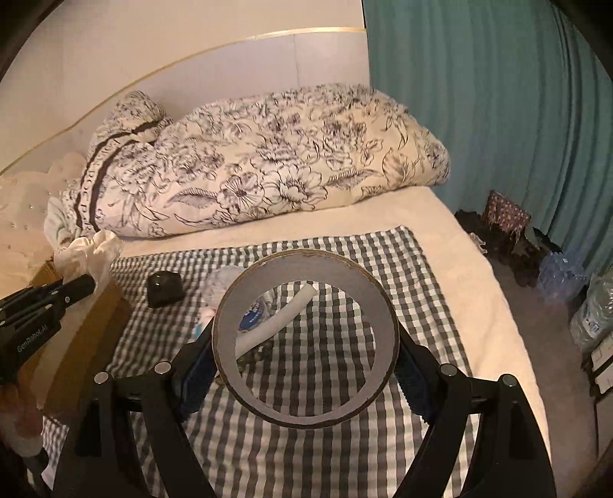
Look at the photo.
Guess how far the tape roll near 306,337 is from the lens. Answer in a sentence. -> In this image, the depth of the tape roll near 306,337 is roughly 29.2 centimetres.
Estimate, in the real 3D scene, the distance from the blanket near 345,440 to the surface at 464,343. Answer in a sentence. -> A string stretched from the blanket near 345,440 to the surface at 464,343 would measure 18.4 centimetres.
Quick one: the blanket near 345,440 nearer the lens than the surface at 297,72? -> yes
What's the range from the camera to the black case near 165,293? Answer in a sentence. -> In camera coordinates, the black case near 165,293 has a depth of 35.1 centimetres.
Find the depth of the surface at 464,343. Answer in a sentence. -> The surface at 464,343 sits 23.3 centimetres from the camera.
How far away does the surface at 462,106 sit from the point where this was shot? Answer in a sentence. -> Along the camera's viewing axis, the surface at 462,106 is 88.1 centimetres out.
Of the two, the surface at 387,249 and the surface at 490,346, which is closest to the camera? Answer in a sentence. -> Between the surface at 490,346 and the surface at 387,249, the nearer to the camera turns out to be the surface at 490,346.
